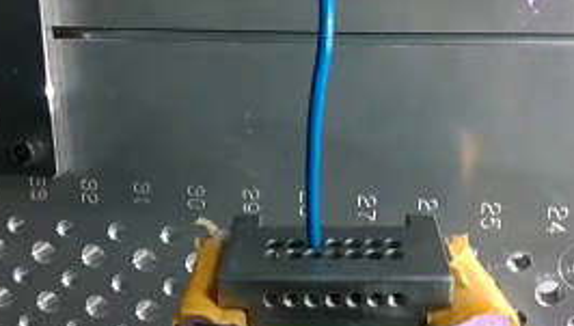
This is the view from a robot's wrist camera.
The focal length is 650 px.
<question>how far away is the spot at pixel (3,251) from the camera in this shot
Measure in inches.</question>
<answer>9.9 in.</answer>
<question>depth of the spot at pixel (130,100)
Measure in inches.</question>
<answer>8.9 in.</answer>
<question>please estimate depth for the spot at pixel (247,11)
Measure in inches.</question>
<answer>8.2 in.</answer>
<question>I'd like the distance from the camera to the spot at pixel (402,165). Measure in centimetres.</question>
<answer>20.8 cm.</answer>
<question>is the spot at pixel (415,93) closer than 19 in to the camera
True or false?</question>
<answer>True.</answer>
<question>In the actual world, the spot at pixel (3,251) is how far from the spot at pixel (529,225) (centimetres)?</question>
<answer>19.1 cm.</answer>
